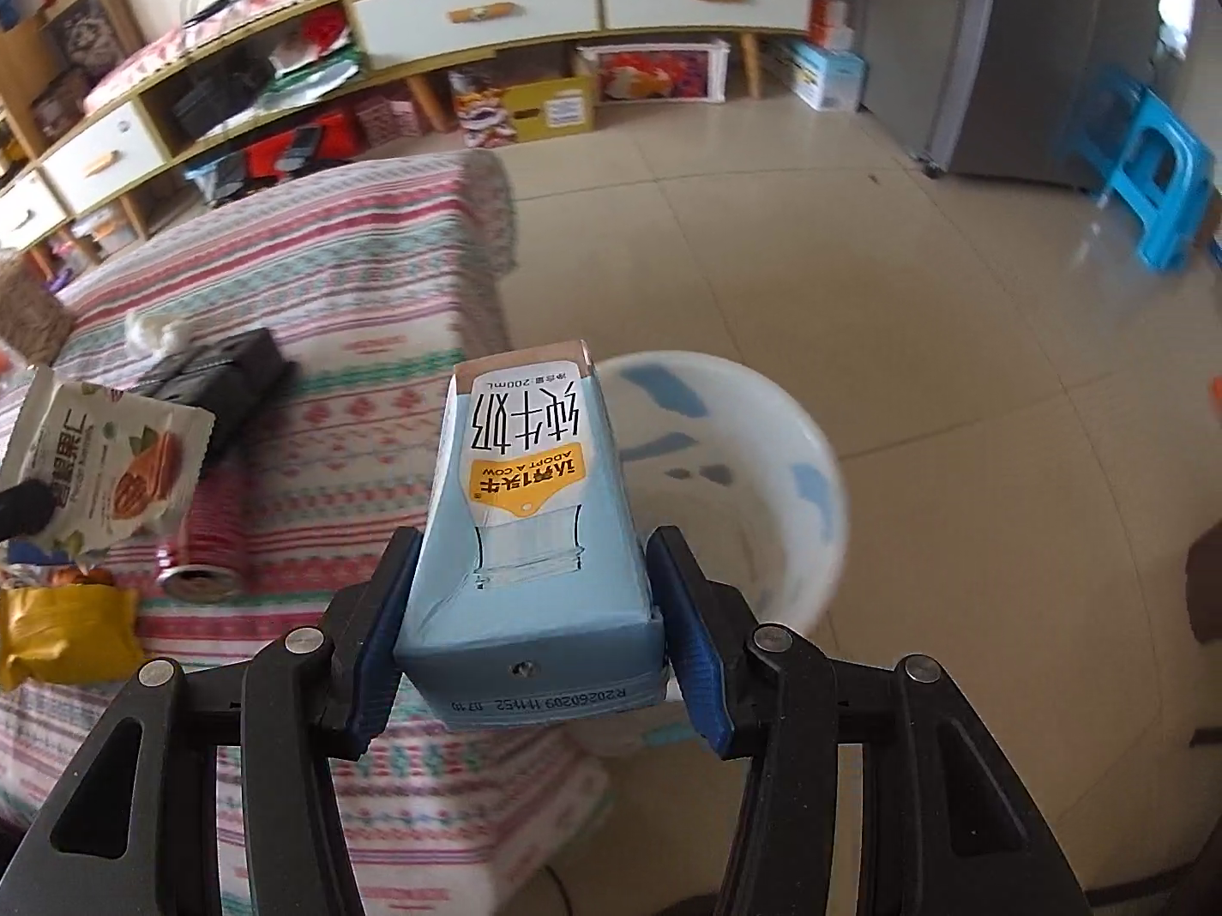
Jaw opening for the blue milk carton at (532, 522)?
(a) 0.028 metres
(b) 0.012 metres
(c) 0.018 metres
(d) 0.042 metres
d
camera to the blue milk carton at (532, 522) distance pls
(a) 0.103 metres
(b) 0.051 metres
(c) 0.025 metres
a
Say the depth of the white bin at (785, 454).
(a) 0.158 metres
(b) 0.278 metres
b
